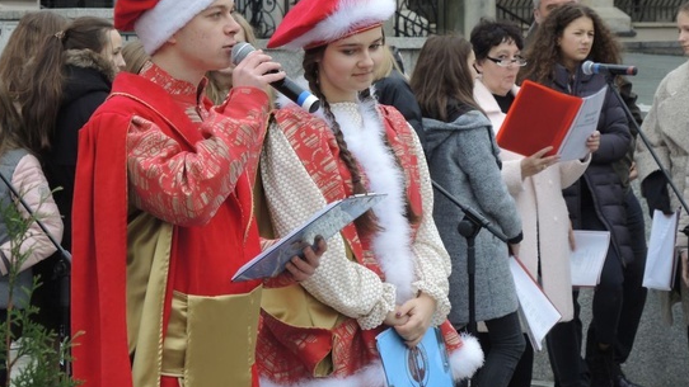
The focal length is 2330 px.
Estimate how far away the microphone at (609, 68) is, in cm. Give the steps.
Opposite edges: (581, 67), (637, 69)
Real size across the line of sight ≈ 22.9 cm
Size in pixels = √((637 - 581)² + (69 - 67)²) = 56 px
Distance = focal length · real size / size in pixels = 2330 · 22.9 / 56 = 952.8 cm
